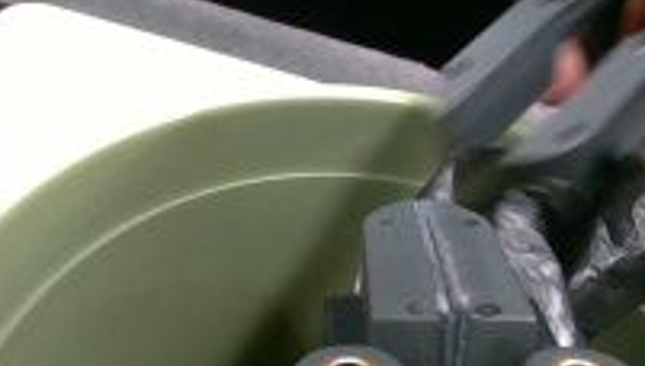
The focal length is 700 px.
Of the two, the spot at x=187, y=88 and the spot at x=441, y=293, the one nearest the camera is the spot at x=441, y=293.
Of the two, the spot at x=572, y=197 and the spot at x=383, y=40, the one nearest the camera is the spot at x=572, y=197.
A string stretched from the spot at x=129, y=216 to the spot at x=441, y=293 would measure 14.2cm.
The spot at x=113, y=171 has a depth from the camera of 19.7cm.
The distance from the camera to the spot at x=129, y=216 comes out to 20.8cm.
